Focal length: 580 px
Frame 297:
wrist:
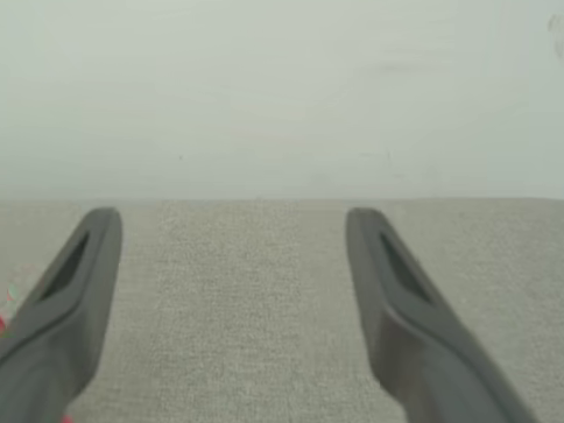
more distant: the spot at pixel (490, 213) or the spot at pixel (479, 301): the spot at pixel (490, 213)
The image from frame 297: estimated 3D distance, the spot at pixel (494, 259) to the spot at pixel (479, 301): 5 cm
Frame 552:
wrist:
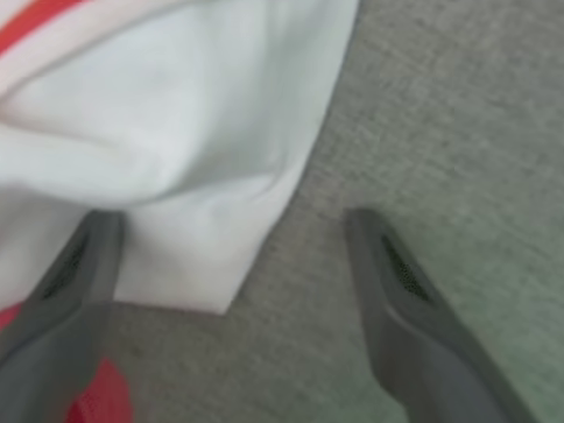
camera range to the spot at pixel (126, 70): 7 cm
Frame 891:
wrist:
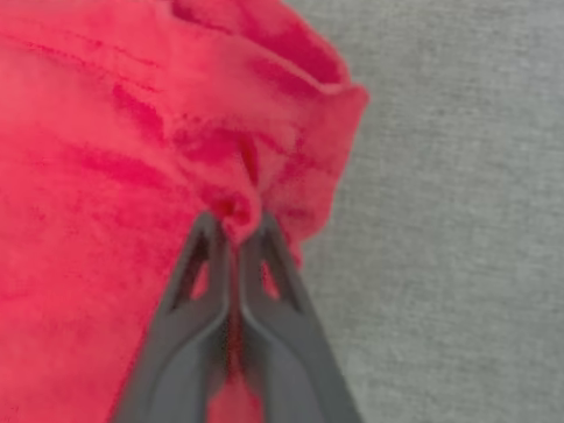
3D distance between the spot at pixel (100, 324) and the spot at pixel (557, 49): 17 cm
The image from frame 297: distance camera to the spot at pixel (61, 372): 8 cm
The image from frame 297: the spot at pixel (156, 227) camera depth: 43 cm
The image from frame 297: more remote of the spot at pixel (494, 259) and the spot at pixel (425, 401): the spot at pixel (494, 259)
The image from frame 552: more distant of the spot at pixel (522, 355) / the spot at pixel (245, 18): the spot at pixel (522, 355)
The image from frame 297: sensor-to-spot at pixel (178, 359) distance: 31 cm
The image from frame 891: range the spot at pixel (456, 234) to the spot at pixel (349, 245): 3 cm
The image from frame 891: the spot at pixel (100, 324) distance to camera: 17 cm
